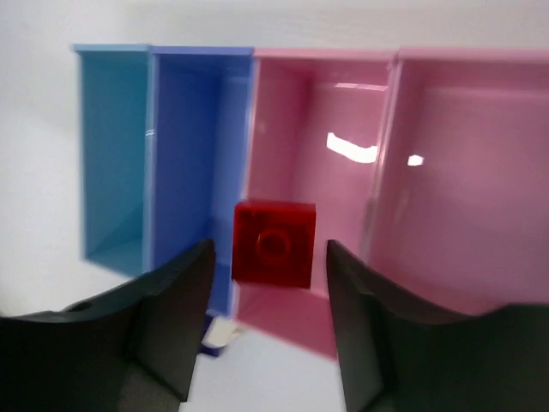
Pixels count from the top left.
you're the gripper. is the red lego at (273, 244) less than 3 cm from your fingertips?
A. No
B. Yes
B. Yes
